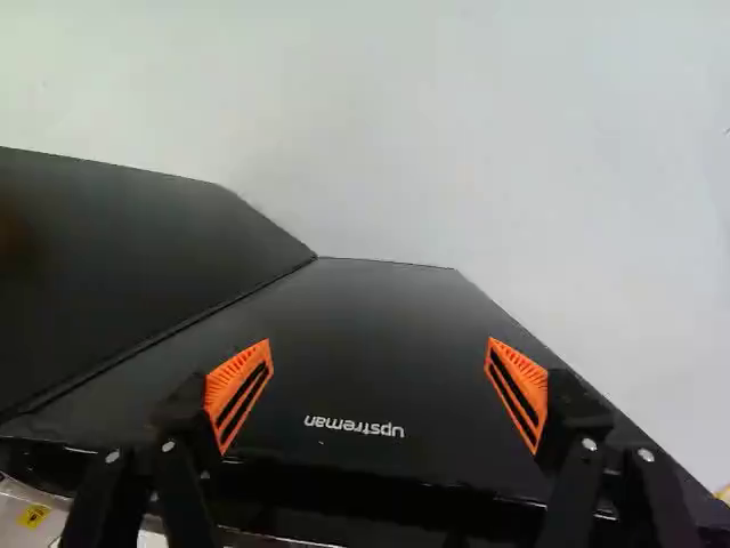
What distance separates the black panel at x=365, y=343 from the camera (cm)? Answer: 31.0 centimetres
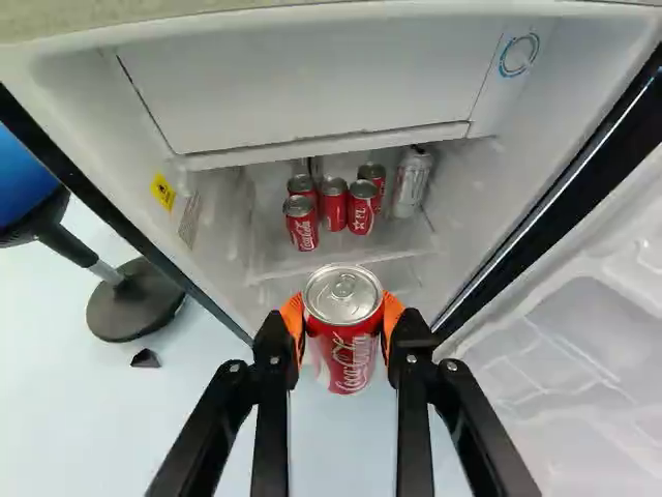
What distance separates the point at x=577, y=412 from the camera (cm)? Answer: 31.2 centimetres
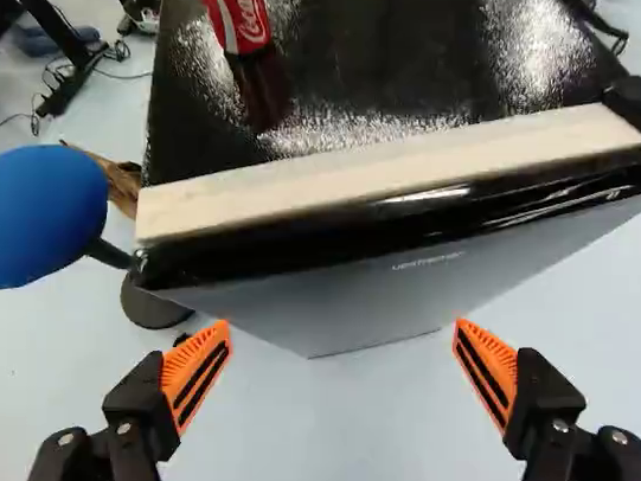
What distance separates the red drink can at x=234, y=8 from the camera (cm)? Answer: 28.9 centimetres
